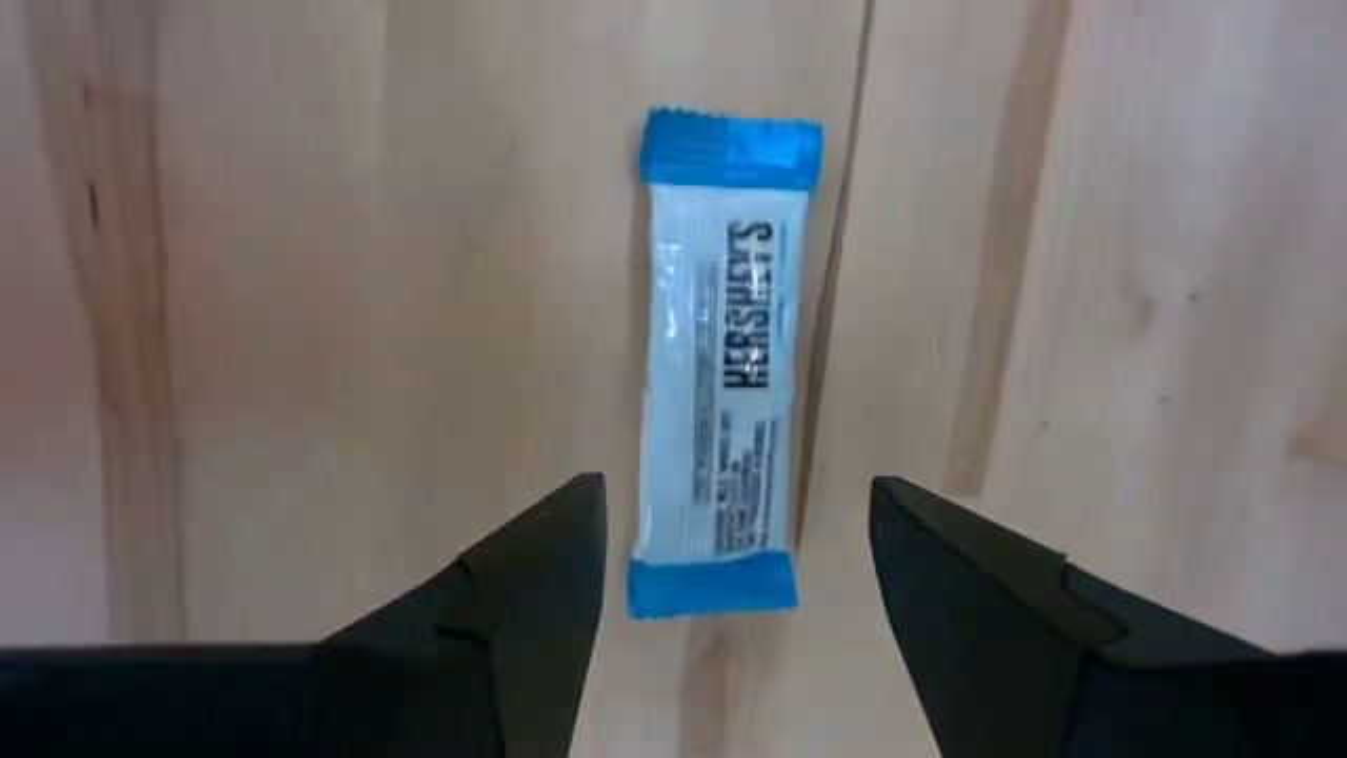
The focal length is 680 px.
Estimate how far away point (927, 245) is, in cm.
14.5
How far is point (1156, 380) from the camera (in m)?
0.165
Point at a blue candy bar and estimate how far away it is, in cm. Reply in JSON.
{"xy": [722, 363], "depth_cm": 12.9}
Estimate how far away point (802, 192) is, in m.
0.128
